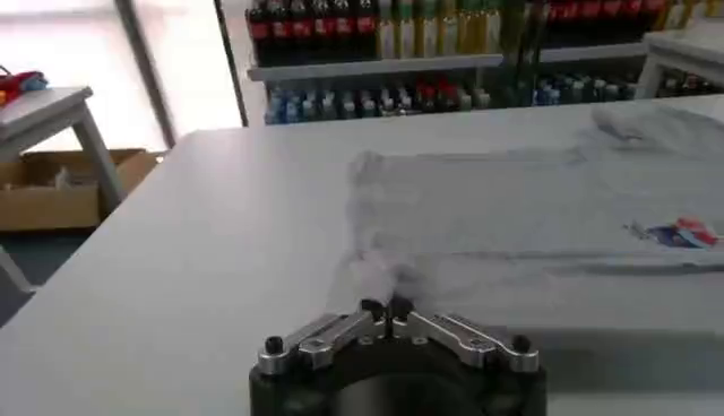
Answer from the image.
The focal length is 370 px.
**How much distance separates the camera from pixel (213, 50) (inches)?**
About 72.7 in.

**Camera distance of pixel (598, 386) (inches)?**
About 8.8 in.

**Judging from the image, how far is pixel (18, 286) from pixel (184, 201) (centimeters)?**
About 135.3 cm.

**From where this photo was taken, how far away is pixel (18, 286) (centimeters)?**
About 130.1 cm.

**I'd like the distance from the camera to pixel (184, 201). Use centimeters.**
About 43.2 cm.

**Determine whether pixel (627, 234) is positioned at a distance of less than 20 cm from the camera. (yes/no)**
No.

